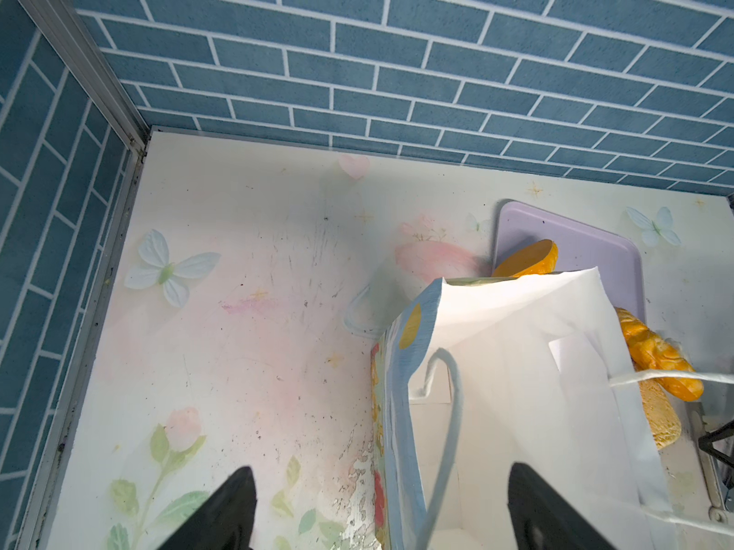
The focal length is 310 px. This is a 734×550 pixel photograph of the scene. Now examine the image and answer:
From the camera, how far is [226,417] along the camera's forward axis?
1.258ft

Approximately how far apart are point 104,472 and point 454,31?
0.641m

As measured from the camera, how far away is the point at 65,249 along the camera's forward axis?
0.434 metres

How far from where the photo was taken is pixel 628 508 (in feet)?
0.526

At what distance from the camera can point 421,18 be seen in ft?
1.275

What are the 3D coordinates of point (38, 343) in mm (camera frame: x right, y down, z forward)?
(-400, 78, 391)

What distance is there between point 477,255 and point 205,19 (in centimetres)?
46.5

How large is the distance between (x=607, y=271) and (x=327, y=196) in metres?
0.512

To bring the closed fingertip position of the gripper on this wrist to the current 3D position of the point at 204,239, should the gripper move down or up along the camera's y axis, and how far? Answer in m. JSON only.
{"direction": "up", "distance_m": 0.105}

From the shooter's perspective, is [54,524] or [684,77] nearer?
[54,524]

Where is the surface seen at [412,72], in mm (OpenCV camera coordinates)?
(63, -257, 444)

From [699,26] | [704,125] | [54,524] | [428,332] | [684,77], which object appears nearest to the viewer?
[428,332]

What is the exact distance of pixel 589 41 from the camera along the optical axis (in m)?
0.405

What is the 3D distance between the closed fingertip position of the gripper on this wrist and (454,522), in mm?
381

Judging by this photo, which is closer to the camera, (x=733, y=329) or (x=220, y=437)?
(x=220, y=437)

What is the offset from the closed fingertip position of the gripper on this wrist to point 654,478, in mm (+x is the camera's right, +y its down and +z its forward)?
(155, 46, 65)

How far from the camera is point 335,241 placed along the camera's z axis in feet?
1.608

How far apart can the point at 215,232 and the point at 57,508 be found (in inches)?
13.76

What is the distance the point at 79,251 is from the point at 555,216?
0.751 metres

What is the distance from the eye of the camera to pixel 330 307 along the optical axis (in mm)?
449

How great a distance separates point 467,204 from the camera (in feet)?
1.786

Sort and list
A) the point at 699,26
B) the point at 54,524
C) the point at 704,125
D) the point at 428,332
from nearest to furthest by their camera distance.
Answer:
the point at 428,332 < the point at 54,524 < the point at 699,26 < the point at 704,125

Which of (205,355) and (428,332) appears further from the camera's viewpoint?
(205,355)

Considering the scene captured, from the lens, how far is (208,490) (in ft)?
1.158

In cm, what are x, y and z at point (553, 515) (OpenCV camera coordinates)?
(4.3, 5.1, 6.4)

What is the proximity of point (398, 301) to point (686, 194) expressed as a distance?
0.668 metres

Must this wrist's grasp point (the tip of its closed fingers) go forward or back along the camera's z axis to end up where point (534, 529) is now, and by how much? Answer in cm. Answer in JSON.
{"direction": "back", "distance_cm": 2.0}
